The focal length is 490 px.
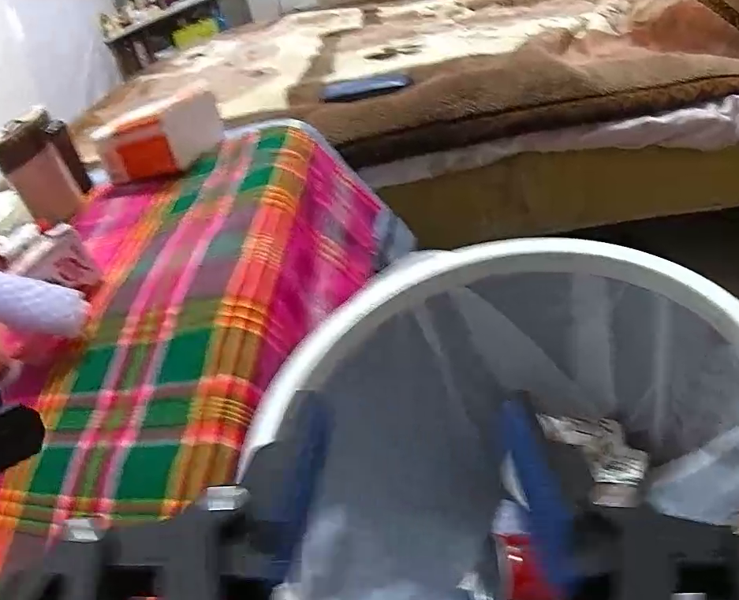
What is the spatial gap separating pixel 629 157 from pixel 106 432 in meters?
0.675

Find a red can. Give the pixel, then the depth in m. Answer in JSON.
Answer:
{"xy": [521, 564], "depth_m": 0.194}

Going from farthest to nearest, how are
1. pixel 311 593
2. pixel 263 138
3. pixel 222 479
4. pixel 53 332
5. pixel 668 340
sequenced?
pixel 263 138, pixel 53 332, pixel 668 340, pixel 222 479, pixel 311 593

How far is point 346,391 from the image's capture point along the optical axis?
0.243 metres

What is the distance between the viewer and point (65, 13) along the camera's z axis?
1.718m

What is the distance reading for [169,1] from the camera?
85.08 inches

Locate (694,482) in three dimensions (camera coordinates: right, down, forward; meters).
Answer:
(0.174, 0.102, 0.208)

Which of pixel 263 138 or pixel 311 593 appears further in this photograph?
pixel 263 138

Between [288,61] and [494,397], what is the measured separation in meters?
0.990

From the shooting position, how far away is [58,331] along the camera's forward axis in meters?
0.273

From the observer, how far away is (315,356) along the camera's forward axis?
0.758 ft

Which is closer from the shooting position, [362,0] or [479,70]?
[479,70]

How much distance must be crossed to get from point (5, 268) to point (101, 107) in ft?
3.410

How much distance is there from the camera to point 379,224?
1.708 feet

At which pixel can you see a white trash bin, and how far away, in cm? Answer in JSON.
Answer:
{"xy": [580, 256], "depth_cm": 23.6}

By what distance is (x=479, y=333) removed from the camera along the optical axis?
27.3cm

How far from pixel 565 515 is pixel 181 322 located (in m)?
0.252

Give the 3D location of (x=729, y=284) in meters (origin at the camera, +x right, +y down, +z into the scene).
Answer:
(0.719, -0.027, 0.779)

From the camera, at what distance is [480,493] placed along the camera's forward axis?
11.18 inches
